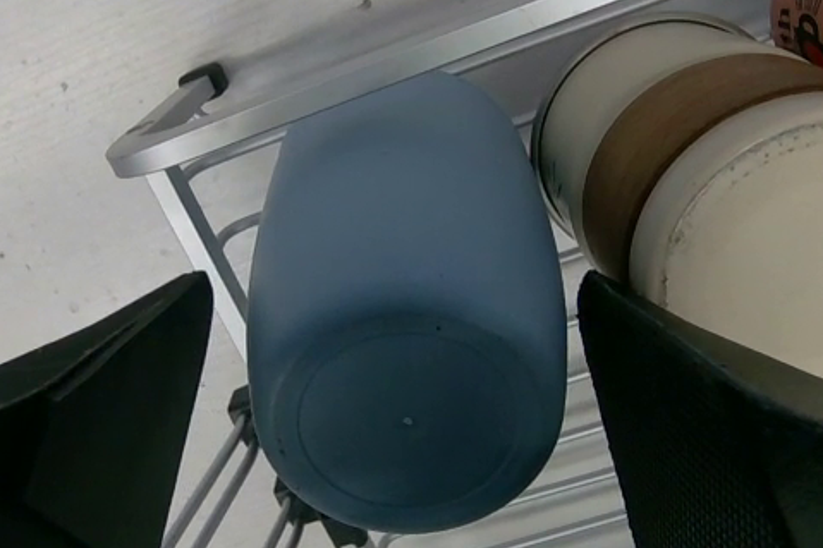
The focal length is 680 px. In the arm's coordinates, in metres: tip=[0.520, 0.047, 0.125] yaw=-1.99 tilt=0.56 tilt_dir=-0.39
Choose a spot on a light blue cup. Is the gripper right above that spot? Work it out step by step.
Light blue cup: at (406, 316)
Spot straight below the gripper: (388, 262)
Offset right in the image ≈ 0.004 m
Offset up in the image ≈ 0.011 m (measured parallel to the ground, though from here the point appears below the landing spot)
Image right, in the arm's axes = (cos(yaw), sin(yaw)) = (cos(-1.99), sin(-1.99)) = (-0.407, -0.913)
Image up, in the arm's axes = (-sin(yaw), cos(yaw)) = (0.913, -0.407)
Move = offset right · image right + offset up · image up = 0.004 · (-0.407, -0.913) + 0.011 · (0.913, -0.407) = (0.008, -0.008) m
New position = tip + move = (0.520, 0.047) + (0.008, -0.008) = (0.528, 0.039) m
Distance to move = √(0.008² + (-0.008)²) = 0.011 m
Lined up (within 0.02 m)? 0.011 < 0.02, so yes
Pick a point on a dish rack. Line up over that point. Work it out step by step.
Dish rack: at (566, 529)
Spot straight below the gripper: (388, 262)
Offset right in the image ≈ 0.080 m
Offset up in the image ≈ -0.195 m
Image right, in the arm's axes = (cos(yaw), sin(yaw)) = (cos(-1.99), sin(-1.99)) = (-0.407, -0.913)
Image up, in the arm's axes = (-sin(yaw), cos(yaw)) = (0.913, -0.407)
Move = offset right · image right + offset up · image up = 0.080 · (-0.407, -0.913) + (-0.195) · (0.913, -0.407) = (-0.211, 0.006) m
New position = tip + move = (0.520, 0.047) + (-0.211, 0.006) = (0.309, 0.053) m
Distance to move = √((-0.211)² + 0.006²) = 0.211 m
Already lined up (within 0.02 m)? 0.211 ≥ 0.02, so no
